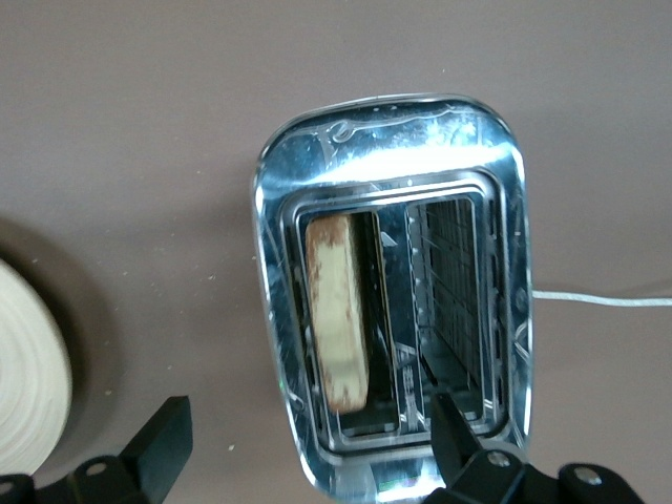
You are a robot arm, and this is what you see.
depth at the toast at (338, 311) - 23 centimetres
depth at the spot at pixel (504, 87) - 38 centimetres
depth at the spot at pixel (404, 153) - 21 centimetres
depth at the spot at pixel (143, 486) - 11 centimetres
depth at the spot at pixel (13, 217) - 39 centimetres
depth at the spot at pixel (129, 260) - 40 centimetres
